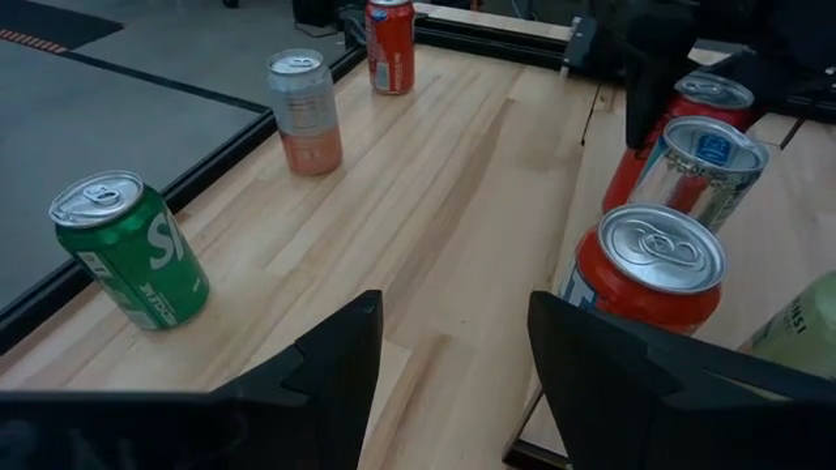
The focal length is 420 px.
Which horizontal direction in the image must a gripper holding the green can located at <118, 233> go to deliver it to the orange-red can located at <382, 37>, left or right?
right
Sweeping a ruler's edge bottom-to-top across the picture, which object does it meet first, the orange can located at <645, 274> or the orange-red can located at <382, 37>?
the orange can
To centre the green can located at <118, 233> in the photo, should the green can located at <118, 233> be slid right or left, as seen from the camera?
right
With sorted(objs, key=lambda o: -o.x), would the orange can located at <645, 274> appear before or after a detection at the image's centre column?
before
If the arm carries something sideways from the silver can located at <707, 162> to the orange-red can located at <382, 37>, which direction does it move across the picture, left or right?
left
In a depth visualization where nearer surfaces are drawn brighter, which would appear brighter, the orange-red can located at <382, 37> or the orange can located at <645, 274>?
the orange can
